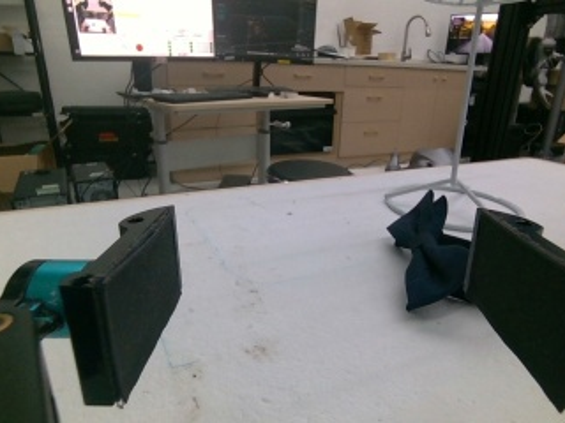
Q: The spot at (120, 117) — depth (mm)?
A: About 2547 millimetres.
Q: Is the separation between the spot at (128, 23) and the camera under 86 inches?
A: yep
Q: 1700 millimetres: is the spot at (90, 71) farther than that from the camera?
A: yep
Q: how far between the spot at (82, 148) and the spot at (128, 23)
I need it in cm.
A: I'd say 133.2 centimetres.
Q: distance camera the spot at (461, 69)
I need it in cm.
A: I'd say 325.6 centimetres.
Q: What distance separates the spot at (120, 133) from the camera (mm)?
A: Roughly 2584 millimetres.
